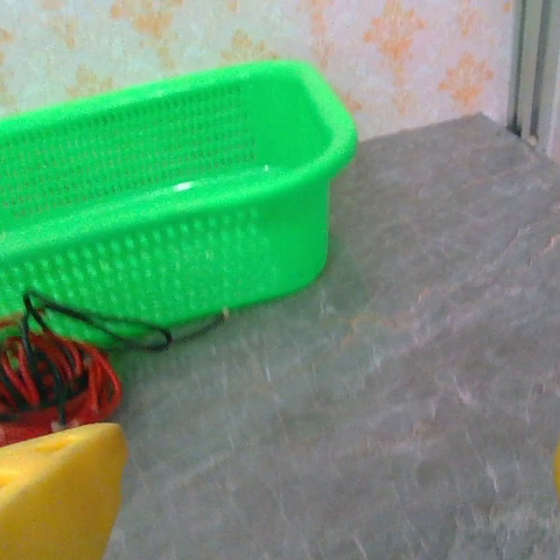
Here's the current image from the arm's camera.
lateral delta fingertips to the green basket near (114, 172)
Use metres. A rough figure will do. left 0.21 m
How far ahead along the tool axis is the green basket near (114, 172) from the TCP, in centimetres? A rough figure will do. around 36 cm
